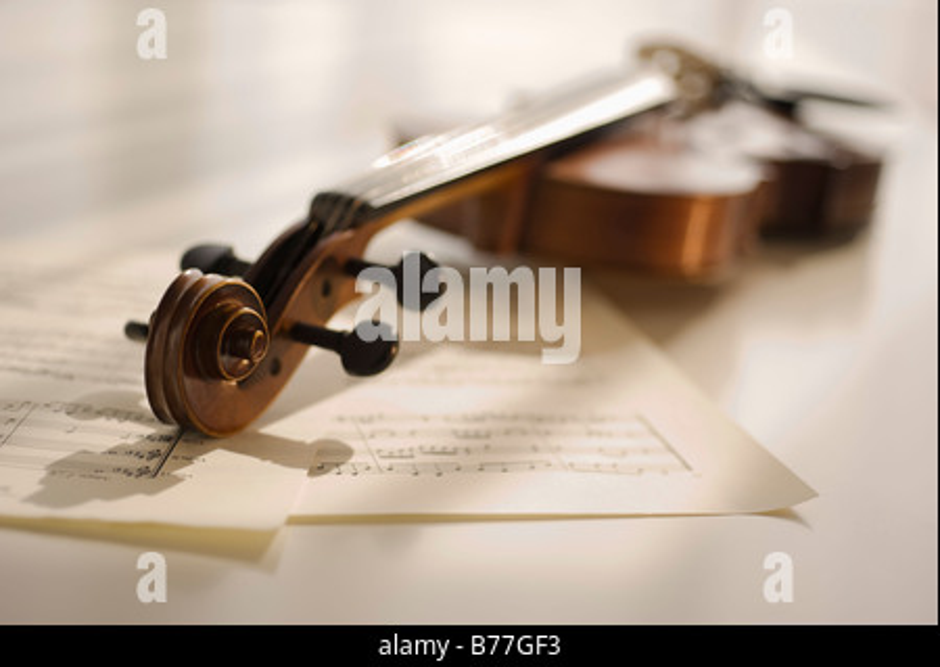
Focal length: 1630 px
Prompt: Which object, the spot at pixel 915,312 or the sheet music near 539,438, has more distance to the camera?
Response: The spot at pixel 915,312

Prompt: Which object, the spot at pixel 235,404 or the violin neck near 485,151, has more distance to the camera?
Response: The violin neck near 485,151

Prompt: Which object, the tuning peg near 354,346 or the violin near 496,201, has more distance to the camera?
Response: The violin

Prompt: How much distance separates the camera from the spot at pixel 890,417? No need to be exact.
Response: 64cm

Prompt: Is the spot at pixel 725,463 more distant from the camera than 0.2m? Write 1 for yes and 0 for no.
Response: 1

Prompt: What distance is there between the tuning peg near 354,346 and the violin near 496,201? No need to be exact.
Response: 21cm

